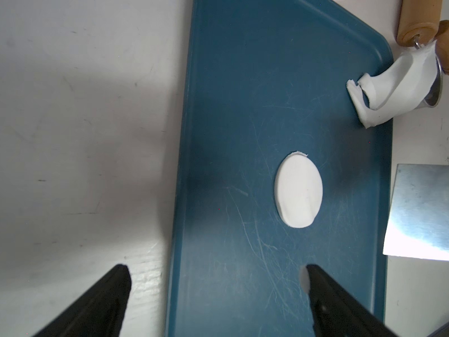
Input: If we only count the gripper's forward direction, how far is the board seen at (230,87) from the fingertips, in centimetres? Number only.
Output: 10.1
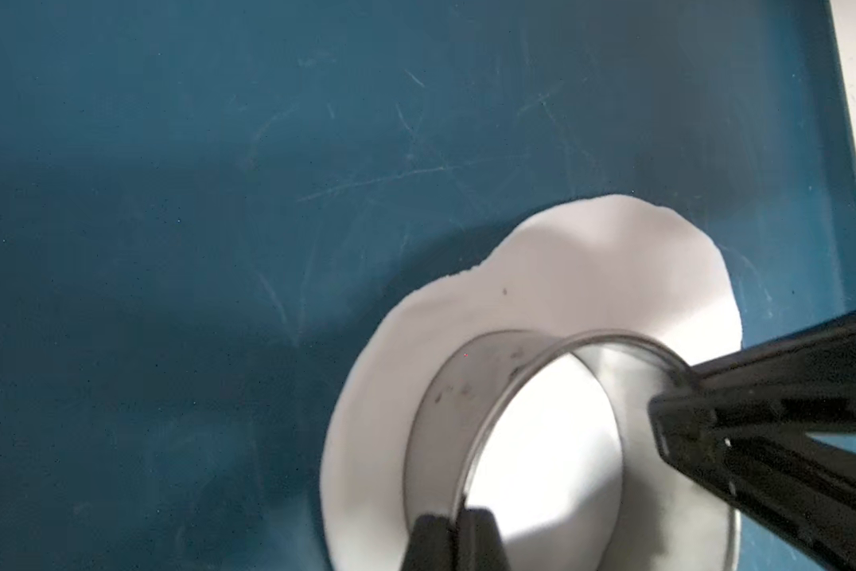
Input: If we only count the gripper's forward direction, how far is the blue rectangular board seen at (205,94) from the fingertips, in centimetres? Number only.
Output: 4.8
